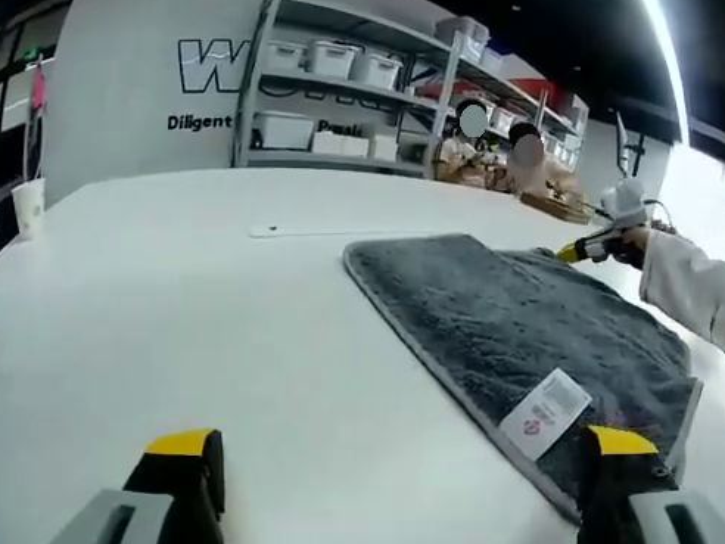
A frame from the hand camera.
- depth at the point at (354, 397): 15.8 cm
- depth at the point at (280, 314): 22.1 cm
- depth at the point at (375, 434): 13.7 cm
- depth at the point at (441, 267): 30.2 cm
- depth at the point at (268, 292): 24.5 cm
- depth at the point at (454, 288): 26.7 cm
